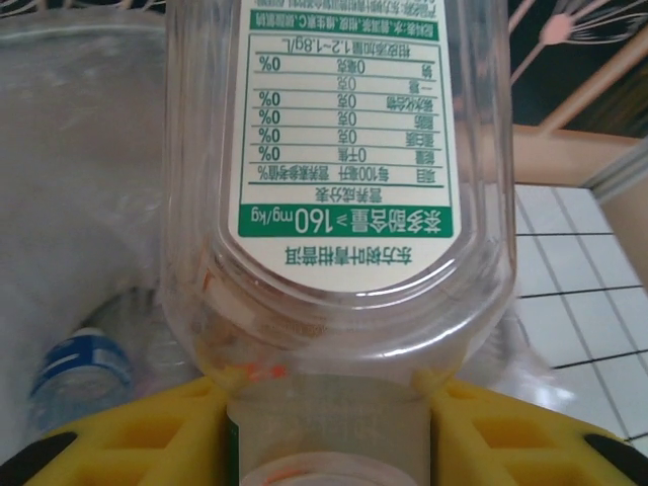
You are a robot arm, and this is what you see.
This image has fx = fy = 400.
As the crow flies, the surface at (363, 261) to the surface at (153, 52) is 0.175 metres.
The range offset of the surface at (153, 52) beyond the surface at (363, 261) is 0.120 metres.
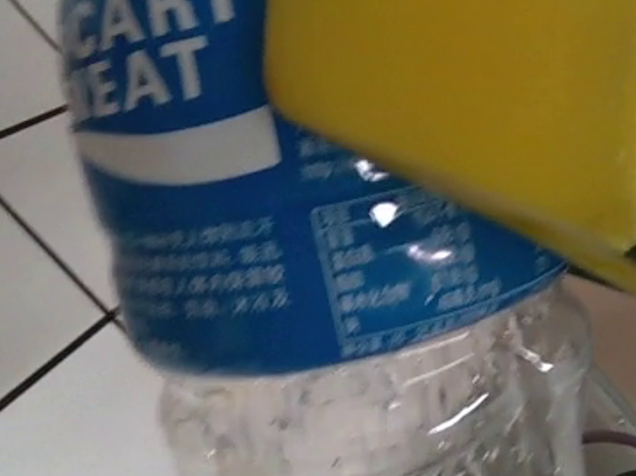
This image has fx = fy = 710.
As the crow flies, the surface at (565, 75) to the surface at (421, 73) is 0.011 metres.
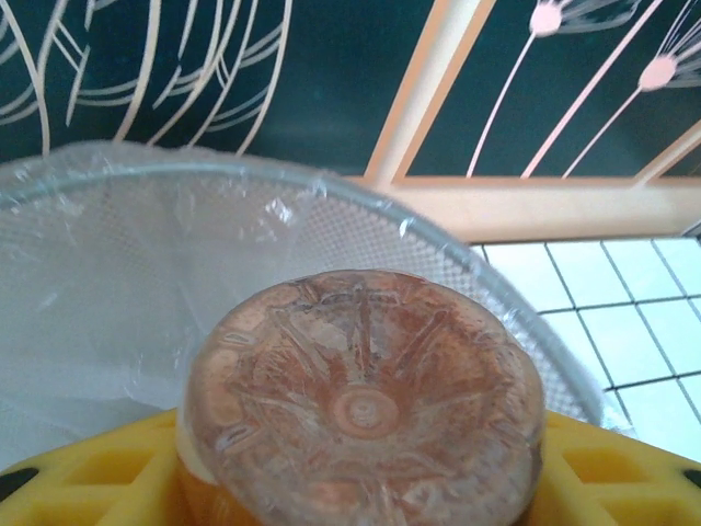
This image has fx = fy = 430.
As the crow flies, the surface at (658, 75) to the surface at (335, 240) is 0.376 metres.
